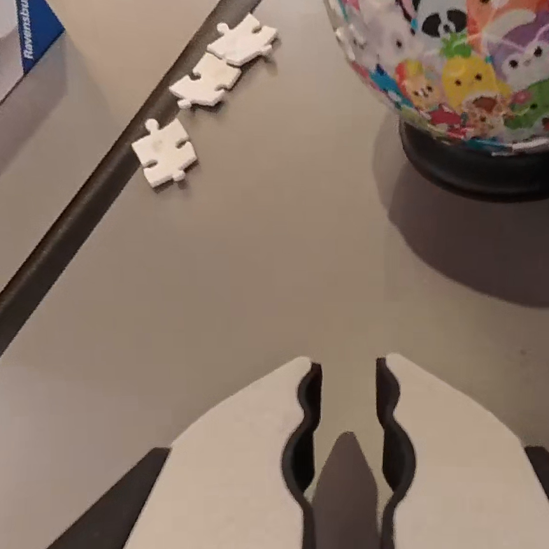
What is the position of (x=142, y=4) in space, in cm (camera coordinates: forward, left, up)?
(34.1, 6.6, 13.9)

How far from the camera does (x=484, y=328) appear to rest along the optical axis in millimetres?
163

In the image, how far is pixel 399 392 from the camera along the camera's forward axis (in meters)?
0.104

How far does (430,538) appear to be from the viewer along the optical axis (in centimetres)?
6.6

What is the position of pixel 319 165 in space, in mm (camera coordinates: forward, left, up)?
(230, -21, 42)

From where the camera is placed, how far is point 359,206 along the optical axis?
21.0 cm

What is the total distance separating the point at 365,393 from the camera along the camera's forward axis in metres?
0.164

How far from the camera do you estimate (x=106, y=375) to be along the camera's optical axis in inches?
8.00

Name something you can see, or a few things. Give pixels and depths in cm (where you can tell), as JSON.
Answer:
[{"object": "grey table", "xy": [272, 292], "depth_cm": 20.0}, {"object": "black ring stand", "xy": [518, 163]}]

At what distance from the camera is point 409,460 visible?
0.084 meters

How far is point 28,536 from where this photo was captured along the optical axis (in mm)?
174
